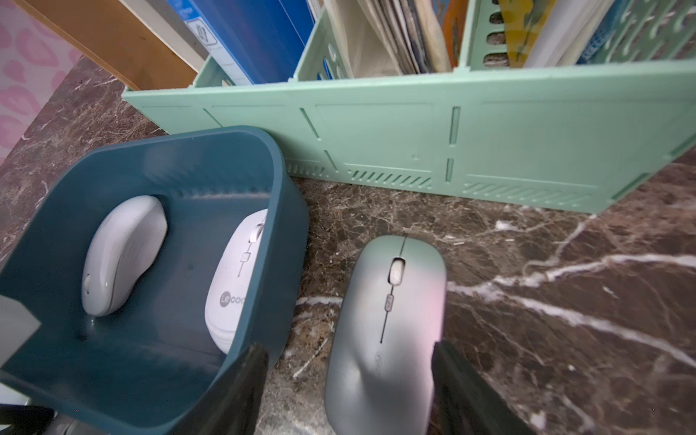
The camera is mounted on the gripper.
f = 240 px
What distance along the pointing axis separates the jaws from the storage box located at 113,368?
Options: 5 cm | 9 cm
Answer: 5 cm
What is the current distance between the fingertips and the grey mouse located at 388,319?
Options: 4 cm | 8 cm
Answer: 4 cm
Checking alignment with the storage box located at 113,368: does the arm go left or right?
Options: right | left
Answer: left
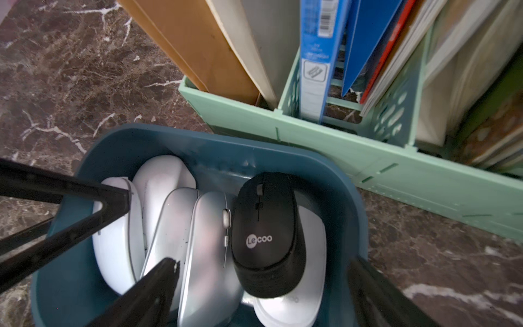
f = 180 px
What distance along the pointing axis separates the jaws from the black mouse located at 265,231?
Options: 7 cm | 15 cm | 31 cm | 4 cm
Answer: 4 cm
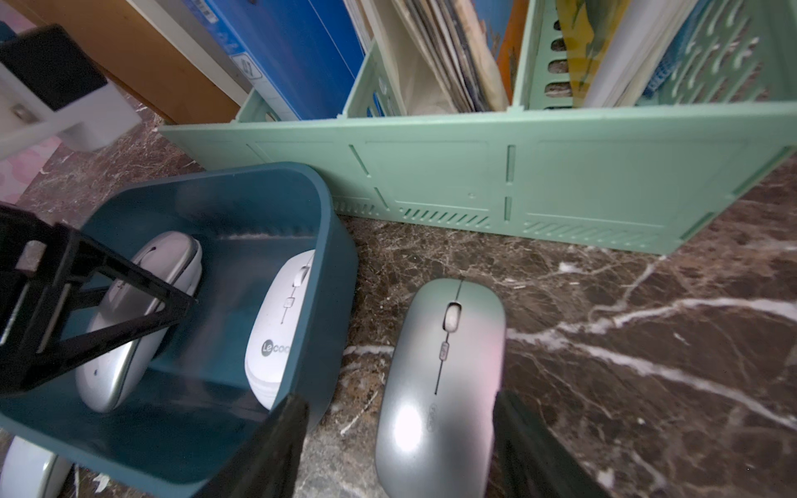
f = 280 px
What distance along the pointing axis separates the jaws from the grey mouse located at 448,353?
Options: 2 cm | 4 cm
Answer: 4 cm
